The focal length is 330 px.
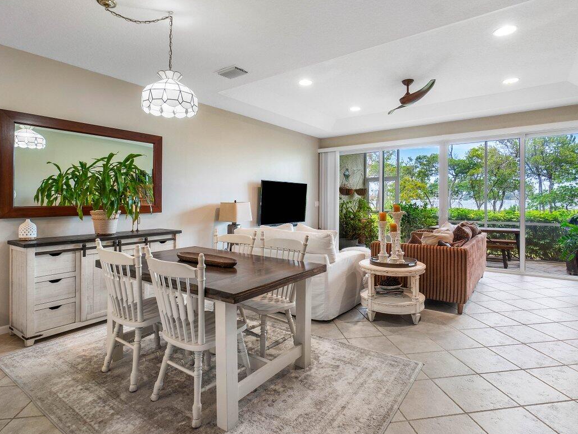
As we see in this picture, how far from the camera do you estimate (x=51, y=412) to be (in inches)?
77.1

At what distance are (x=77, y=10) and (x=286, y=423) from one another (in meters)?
3.18

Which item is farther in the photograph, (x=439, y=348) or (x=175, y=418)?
(x=439, y=348)

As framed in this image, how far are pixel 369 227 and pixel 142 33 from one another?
5505 mm

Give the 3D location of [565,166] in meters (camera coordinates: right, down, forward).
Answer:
(4.36, -0.79, 5.06)

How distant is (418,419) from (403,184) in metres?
5.25

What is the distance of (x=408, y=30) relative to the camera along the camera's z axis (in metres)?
2.65

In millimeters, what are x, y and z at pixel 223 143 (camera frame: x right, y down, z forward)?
(-1004, -1147, 5177)

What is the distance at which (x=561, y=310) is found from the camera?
3592 millimetres

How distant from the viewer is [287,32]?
2779 millimetres

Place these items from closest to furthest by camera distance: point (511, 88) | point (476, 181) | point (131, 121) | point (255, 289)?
1. point (255, 289)
2. point (131, 121)
3. point (511, 88)
4. point (476, 181)

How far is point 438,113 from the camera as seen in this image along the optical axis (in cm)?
547

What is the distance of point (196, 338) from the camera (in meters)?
1.93

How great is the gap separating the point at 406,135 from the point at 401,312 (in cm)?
409

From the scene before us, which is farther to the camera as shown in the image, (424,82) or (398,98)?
(398,98)

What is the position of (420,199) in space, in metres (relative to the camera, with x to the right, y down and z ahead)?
(2.54, -0.35, 6.31)

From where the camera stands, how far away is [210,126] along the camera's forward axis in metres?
4.97

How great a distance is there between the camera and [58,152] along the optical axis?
3436 mm

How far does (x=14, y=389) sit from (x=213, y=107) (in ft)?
13.0

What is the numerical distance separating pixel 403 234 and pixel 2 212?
5994mm

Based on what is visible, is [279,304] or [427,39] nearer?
[279,304]

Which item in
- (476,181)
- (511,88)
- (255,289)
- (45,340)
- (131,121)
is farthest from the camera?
(476,181)

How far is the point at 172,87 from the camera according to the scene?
239cm
